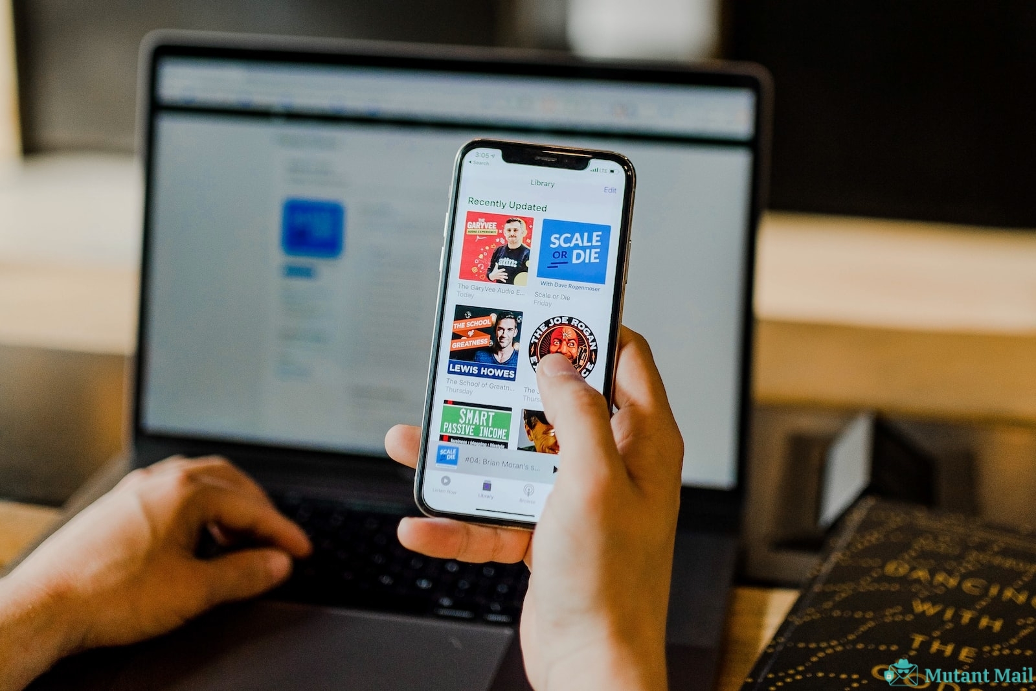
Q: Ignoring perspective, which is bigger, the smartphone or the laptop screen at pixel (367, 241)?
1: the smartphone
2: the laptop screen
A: 2: the laptop screen
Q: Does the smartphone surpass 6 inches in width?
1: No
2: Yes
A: 1: No
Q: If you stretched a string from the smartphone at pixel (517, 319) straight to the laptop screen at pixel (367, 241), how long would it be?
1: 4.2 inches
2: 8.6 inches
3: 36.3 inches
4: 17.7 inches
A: 2: 8.6 inches
